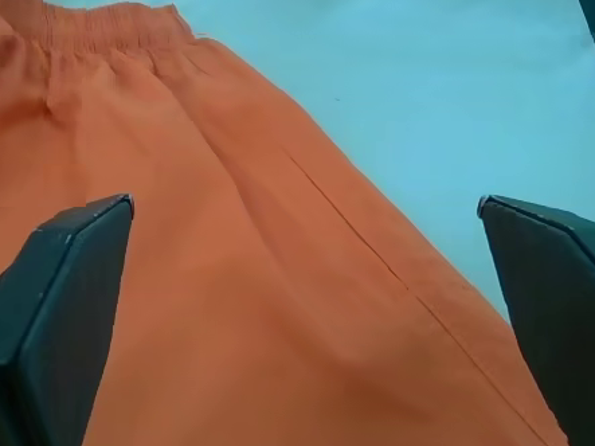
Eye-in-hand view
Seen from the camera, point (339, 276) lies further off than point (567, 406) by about 11 centimetres.
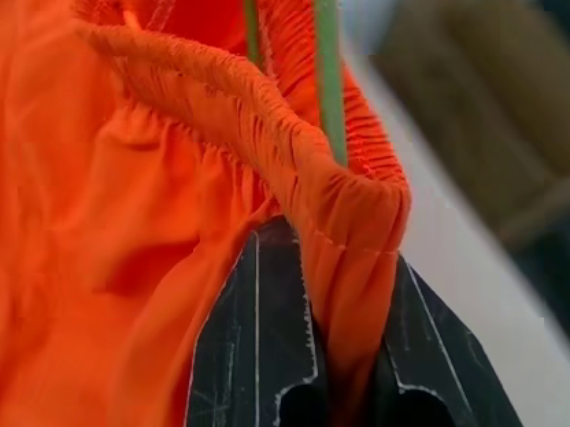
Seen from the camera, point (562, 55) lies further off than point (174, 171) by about 84 centimetres.
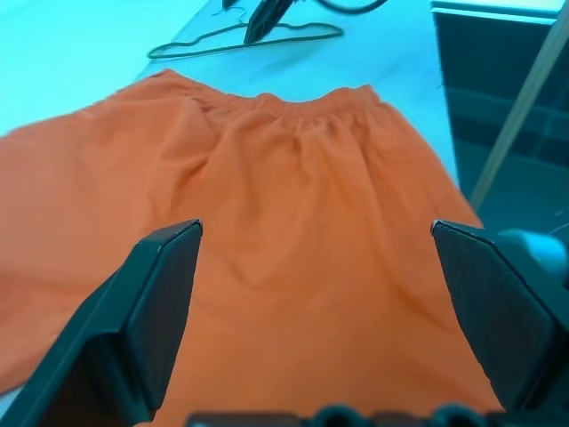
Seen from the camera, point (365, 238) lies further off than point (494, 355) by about 18 centimetres.
